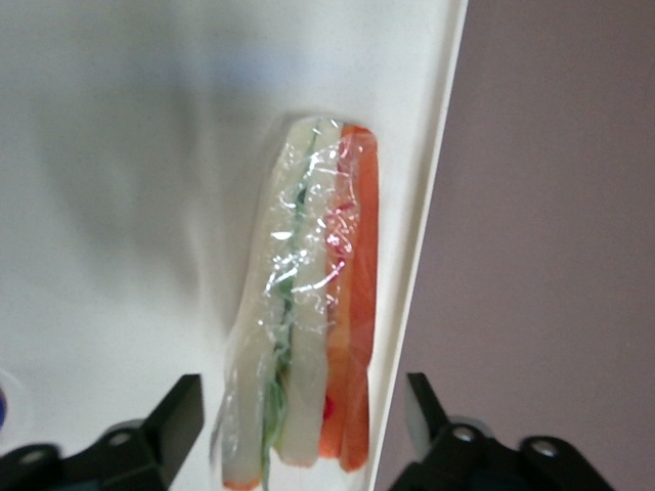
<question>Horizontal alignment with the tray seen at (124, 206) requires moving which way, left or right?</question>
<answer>left</answer>
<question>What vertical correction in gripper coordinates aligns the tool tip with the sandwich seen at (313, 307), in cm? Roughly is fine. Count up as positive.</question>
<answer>3</answer>
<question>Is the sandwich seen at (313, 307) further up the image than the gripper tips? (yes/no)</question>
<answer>yes</answer>
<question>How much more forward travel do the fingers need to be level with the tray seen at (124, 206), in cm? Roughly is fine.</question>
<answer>4</answer>
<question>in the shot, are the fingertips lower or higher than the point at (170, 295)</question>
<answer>lower</answer>
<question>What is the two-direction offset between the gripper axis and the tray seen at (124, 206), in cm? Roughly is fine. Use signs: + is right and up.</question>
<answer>[-9, 7]</answer>
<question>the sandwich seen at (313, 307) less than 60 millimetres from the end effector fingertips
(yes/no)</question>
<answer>yes</answer>
